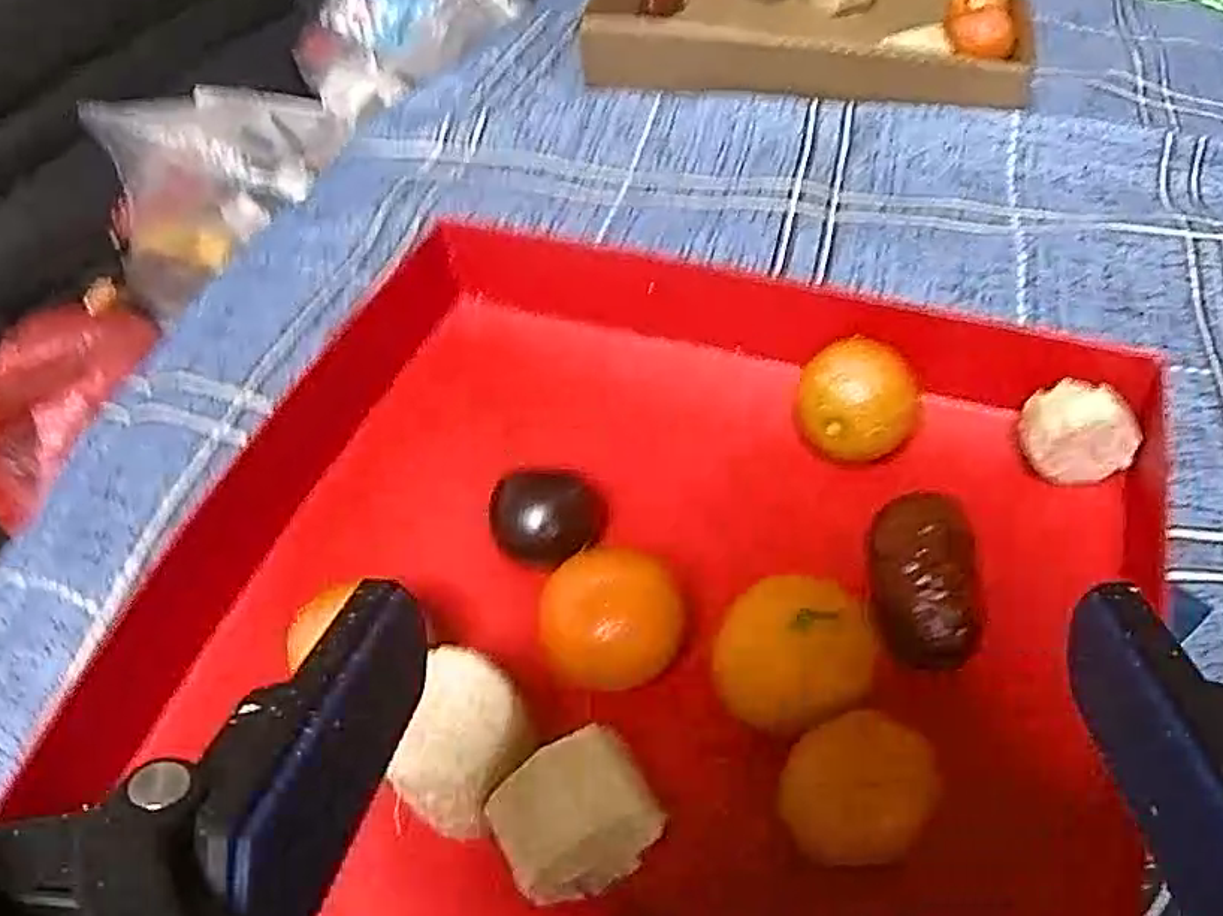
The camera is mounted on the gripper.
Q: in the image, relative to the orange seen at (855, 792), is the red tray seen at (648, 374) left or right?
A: left
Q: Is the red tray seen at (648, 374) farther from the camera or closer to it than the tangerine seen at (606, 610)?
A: farther
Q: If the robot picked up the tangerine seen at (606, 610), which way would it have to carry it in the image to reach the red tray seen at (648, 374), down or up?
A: up
